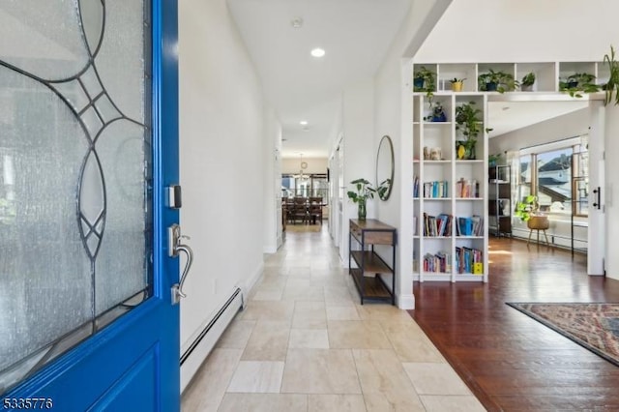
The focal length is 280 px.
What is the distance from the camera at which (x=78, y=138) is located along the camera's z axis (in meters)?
0.72

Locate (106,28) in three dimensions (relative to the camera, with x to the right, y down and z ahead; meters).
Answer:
(-0.57, -0.50, 0.80)

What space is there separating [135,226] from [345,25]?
2918mm

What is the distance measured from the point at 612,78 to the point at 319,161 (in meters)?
9.92

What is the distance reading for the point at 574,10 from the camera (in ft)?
11.7

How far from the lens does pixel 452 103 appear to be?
11.9ft

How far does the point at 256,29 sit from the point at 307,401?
3290mm

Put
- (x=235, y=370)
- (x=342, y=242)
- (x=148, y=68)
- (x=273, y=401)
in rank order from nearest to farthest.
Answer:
1. (x=148, y=68)
2. (x=273, y=401)
3. (x=235, y=370)
4. (x=342, y=242)

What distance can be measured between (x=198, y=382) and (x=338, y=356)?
0.91 metres

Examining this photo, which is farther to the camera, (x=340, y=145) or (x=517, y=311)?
(x=340, y=145)

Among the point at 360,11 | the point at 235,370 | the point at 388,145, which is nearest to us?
the point at 235,370

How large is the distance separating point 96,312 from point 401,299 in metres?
2.64

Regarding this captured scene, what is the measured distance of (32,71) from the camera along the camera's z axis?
1.96 ft

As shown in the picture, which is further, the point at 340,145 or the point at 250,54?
the point at 340,145

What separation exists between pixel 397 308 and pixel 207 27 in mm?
2936

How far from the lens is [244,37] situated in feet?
10.2

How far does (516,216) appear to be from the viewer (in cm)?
725

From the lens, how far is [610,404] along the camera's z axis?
152 centimetres

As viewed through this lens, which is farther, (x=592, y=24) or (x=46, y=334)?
(x=592, y=24)

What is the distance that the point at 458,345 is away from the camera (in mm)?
2113

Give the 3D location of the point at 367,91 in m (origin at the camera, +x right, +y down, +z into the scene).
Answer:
(0.87, -1.74, 4.29)

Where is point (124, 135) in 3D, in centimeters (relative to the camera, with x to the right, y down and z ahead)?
(-57, -22, 87)

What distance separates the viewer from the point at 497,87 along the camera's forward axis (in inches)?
143
